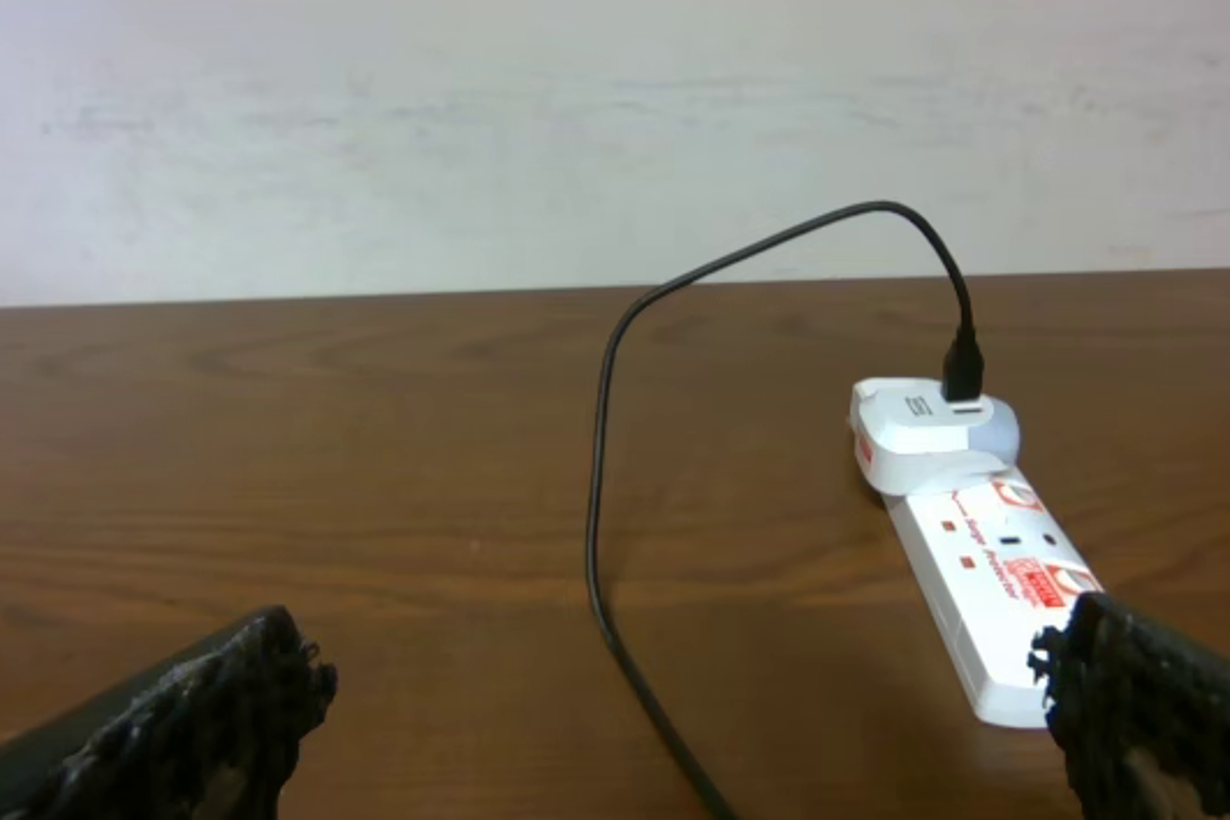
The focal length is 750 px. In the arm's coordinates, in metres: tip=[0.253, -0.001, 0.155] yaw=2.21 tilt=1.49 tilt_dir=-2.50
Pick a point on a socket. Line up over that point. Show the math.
Socket: pixel (978, 564)
Where the gripper would land: below the picture
Error right in the picture ≈ 0.118 m
Error up in the picture ≈ 0.167 m
Picture right, in the arm's axes = (cos(yaw), sin(yaw)) = (cos(2.21), sin(2.21)) = (-0.597, 0.803)
Picture up, in the arm's axes = (-sin(yaw), cos(yaw)) = (-0.803, -0.597)
Move = error right × picture right + error up × picture up = 0.118 × (-0.597, 0.803) + 0.167 × (-0.803, -0.597) = (-0.205, -0.005) m
Goal = tip + move = (0.253, -0.001) + (-0.205, -0.005) = (0.048, -0.006) m
Length of the move = √((-0.205)² + (-0.005)²) = 0.205 m
Lined up already (within 0.02 m)? 0.205 ≥ 0.02, so no
